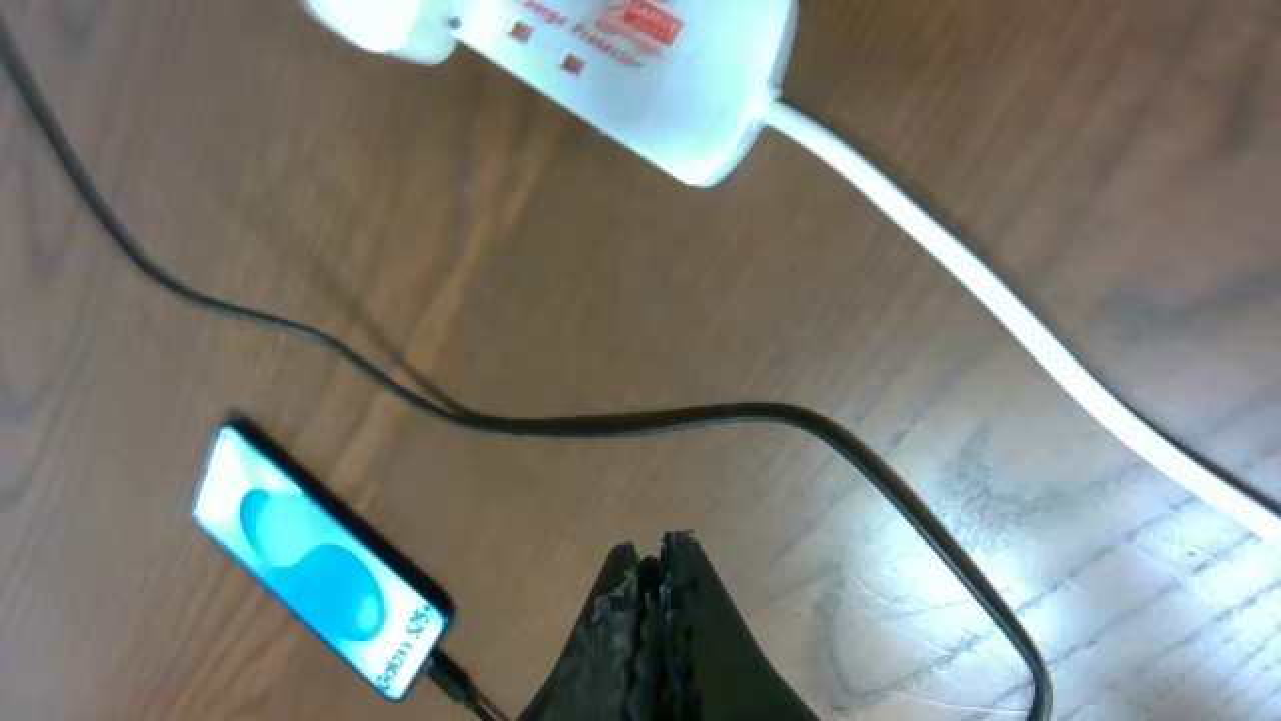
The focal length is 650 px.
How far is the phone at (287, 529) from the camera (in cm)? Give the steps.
True size ≈ 15.2 cm
Edge pixels: (209, 459), (428, 655)
Size in the image = √((428 - 209)² + (655 - 459)²) = 294 px
Depth = focal length · true size / size in the image = 650 · 15.2 / 294 = 33.6 cm
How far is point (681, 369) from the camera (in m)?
0.24
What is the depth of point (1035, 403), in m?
0.20
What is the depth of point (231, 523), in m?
0.34
